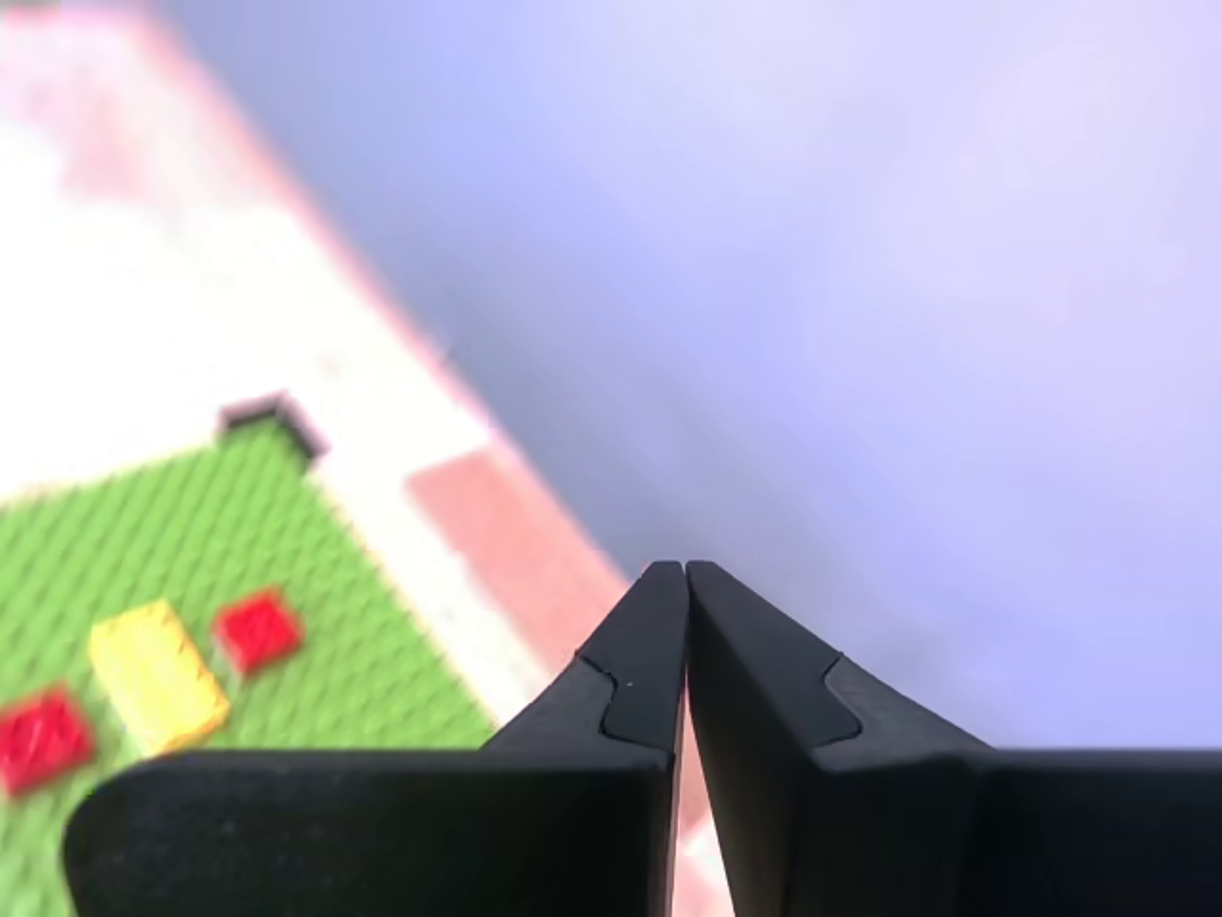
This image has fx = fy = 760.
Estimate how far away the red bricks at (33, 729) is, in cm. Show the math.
Real span ~ 3.6 cm
Edge pixels: (20, 703), (58, 779)
Span in the image = sqrt((58 - 20)**2 + (779 - 703)**2) = 85 px
Distance = focal length * real span / span in the image = 760 * 3.6 / 85 = 32.2 cm
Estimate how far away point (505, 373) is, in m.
1.295
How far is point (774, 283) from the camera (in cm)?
93.5
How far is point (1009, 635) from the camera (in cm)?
89.7
